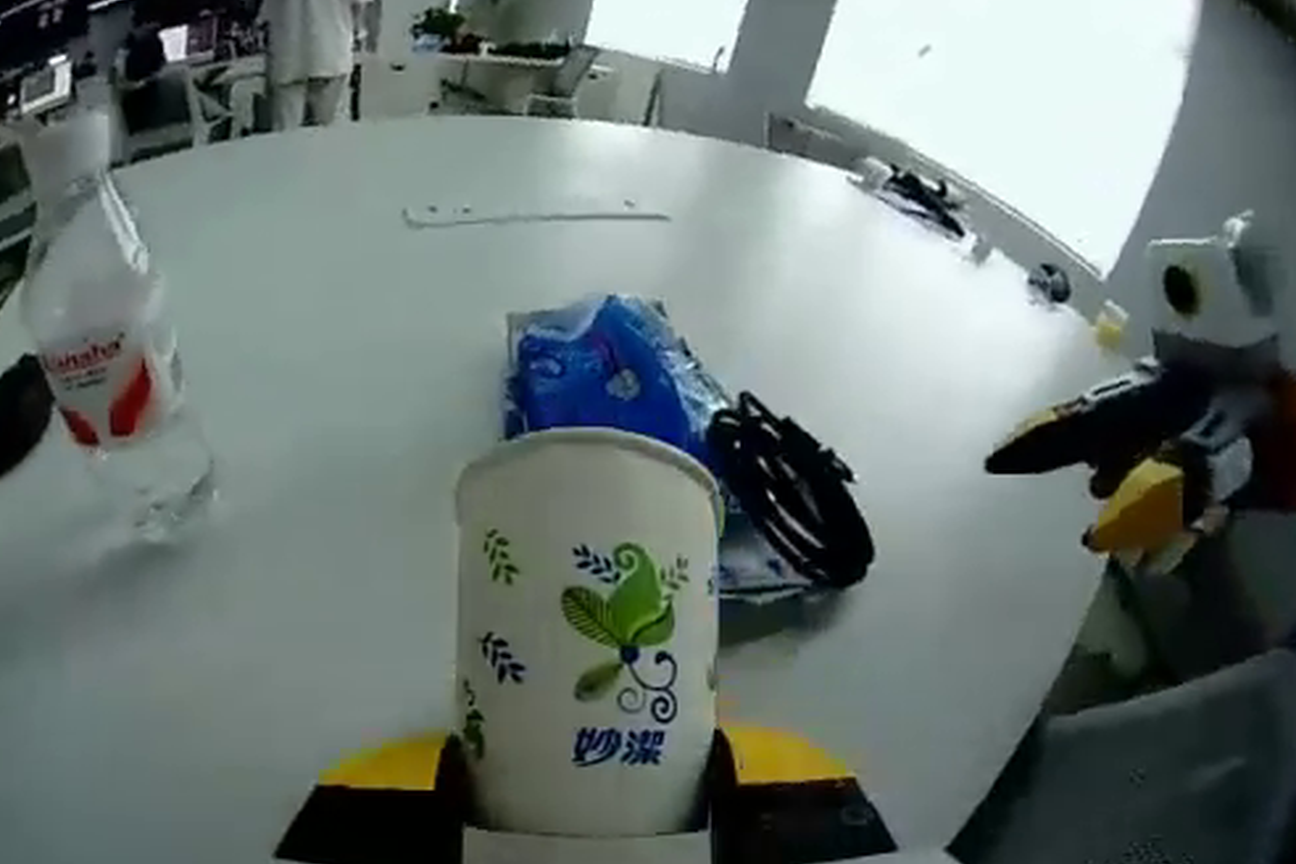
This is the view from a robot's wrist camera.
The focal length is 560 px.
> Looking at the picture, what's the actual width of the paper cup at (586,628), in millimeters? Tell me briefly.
The real-world width of the paper cup at (586,628) is close to 51 mm.
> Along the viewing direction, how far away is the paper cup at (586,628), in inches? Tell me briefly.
The camera sees the paper cup at (586,628) at a depth of 3.8 in.
